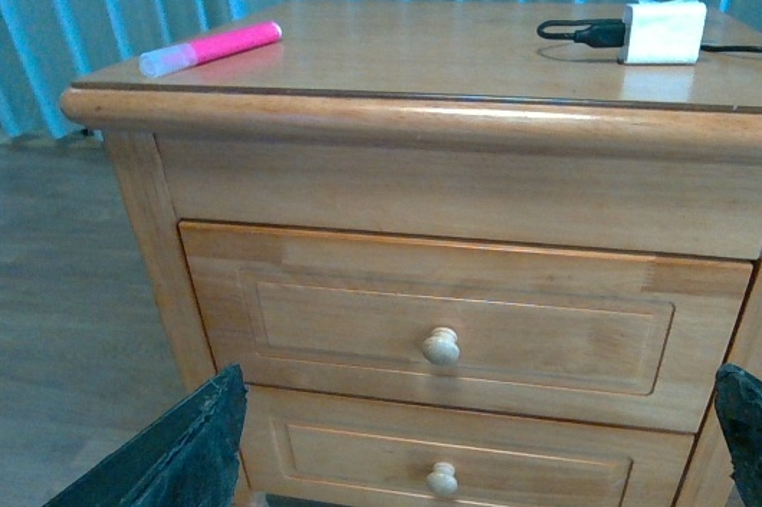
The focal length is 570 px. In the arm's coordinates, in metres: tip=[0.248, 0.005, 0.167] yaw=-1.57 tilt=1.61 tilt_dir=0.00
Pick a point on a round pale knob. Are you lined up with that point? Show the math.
Round pale knob: at (442, 345)
Spot straight below the gripper: below the picture
Gap right in the picture ≈ -0.001 m
Gap up in the picture ≈ 0.237 m
Picture right, in the arm's axes = (cos(yaw), sin(yaw)) = (cos(-1.57), sin(-1.57)) = (0.001, -1.000)
Picture up, in the arm's axes = (-sin(yaw), cos(yaw)) = (1.000, 0.001)
Move = gap right * picture right + gap up * picture up = -0.001 * (0.001, -1.000) + 0.237 * (1.000, 0.001) = (0.237, 0.001) m
Target = tip + move = (0.248, 0.005) + (0.237, 0.001) = (0.485, 0.006) m
Distance to move = sqrt(0.237^2 + 0.001^2) = 0.237 m
Lined up (within 0.02 m)? 0.237 >= 0.02, so no
